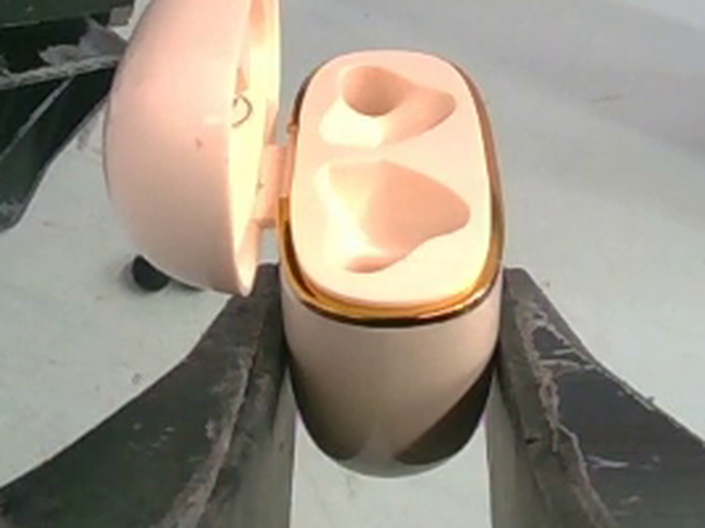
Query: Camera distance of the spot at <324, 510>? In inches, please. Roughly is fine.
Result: About 12 inches.
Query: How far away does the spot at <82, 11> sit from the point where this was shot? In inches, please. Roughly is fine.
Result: 12 inches, roughly.
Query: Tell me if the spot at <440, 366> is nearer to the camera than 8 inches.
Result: Yes.
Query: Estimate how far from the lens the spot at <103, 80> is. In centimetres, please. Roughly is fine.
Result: Depth: 33 centimetres.
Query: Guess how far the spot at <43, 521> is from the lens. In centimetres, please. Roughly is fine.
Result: Approximately 7 centimetres.
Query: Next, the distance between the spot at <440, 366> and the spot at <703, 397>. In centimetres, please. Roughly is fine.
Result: Around 27 centimetres.
